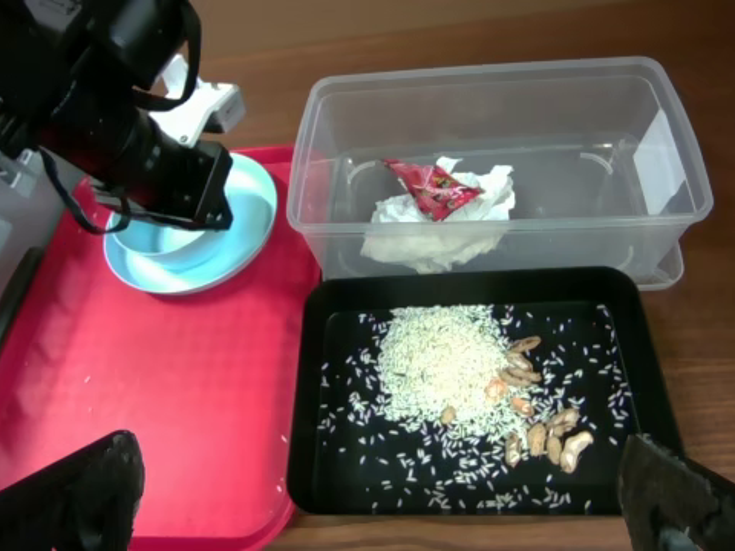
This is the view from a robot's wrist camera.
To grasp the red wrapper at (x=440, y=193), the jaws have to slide right.
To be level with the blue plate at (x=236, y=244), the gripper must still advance 38.6 centimetres.
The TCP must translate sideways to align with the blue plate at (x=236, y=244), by 14.4 centimetres to the left.
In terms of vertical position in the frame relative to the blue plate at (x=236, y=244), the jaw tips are further down.
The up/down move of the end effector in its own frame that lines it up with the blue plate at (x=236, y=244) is 10.6 centimetres down.
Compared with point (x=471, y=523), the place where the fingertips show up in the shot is higher.
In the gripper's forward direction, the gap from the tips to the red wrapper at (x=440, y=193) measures 36.5 centimetres.
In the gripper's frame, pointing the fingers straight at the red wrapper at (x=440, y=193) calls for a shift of 5.2 centimetres to the right and 4.9 centimetres down.
